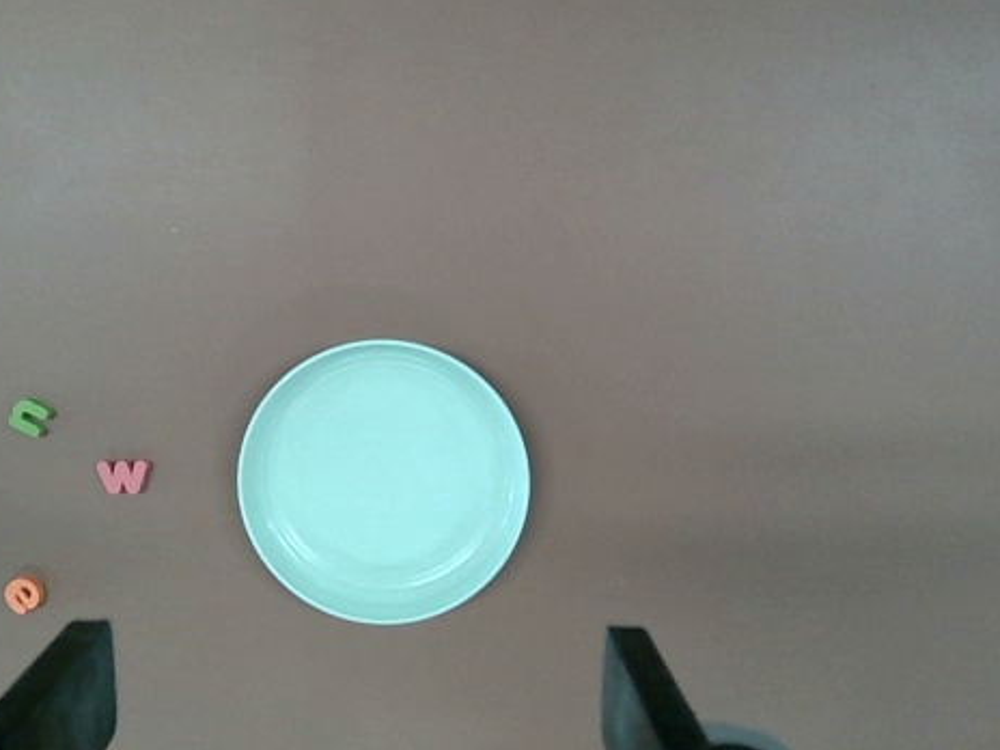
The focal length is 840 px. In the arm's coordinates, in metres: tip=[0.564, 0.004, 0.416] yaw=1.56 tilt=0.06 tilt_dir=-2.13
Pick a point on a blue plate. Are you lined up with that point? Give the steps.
Blue plate: pixel (384, 468)
Where the gripper would land: (430, 378)
Error right in the image: about -0.032 m
Error up in the image: about -0.063 m
Image right, in the arm's axes = (cos(yaw), sin(yaw)) = (cos(1.56), sin(1.56)) = (0.011, 1.000)
Image up, in the arm's axes = (-sin(yaw), cos(yaw)) = (-1.000, 0.011)
Move = error right * image right + error up * image up = -0.032 * (0.011, 1.000) + (-0.063) * (-1.000, 0.011) = (0.063, -0.033) m
Goal = tip + move = (0.564, 0.004) + (0.063, -0.033) = (0.627, -0.029) m
Length of the move = sqrt(0.063^2 + (-0.033)^2) = 0.071 m
Lined up (within 0.02 m)? 0.071 >= 0.02, so no
